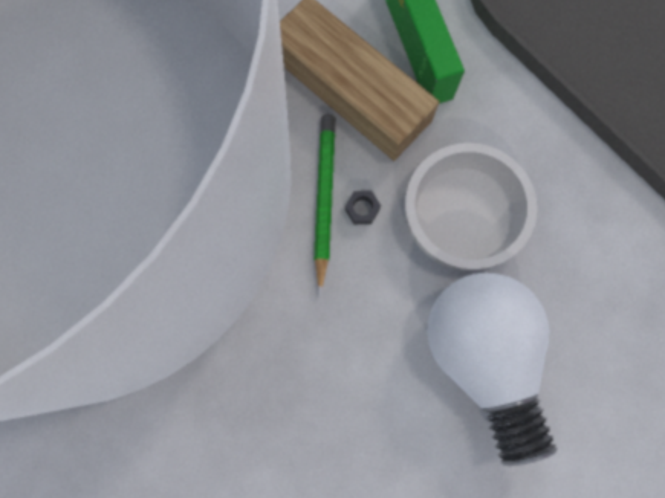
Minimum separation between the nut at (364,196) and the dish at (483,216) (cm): 1.2 centimetres
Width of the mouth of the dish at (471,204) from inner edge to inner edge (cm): 5.5 centimetres
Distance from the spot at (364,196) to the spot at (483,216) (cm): 6.3 centimetres
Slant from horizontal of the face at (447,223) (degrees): 0°
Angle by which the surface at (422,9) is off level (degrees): 0°
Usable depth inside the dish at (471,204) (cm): 1.6 centimetres
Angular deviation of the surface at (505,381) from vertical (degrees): 59°
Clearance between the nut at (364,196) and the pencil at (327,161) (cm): 0.7 centimetres
